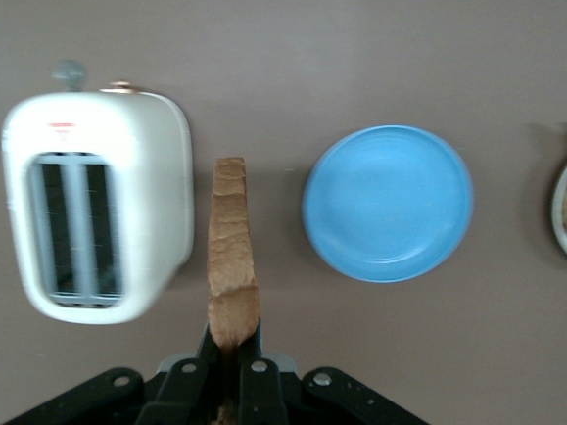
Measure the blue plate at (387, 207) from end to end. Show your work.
Real span ~ 20.3 cm
Edge pixels: (303, 204), (472, 204)
Apparent span = 472 - 303 = 169 px
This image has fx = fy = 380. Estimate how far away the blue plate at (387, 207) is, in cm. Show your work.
Depth = focal length * real span / apparent span = 380 * 20.3 / 169 = 45.6 cm
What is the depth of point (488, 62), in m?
0.437
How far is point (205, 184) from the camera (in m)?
0.494
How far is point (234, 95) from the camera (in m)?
0.466
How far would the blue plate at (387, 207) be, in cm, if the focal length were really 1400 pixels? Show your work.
Depth = focal length * real span / apparent span = 1400 * 20.3 / 169 = 168.2 cm
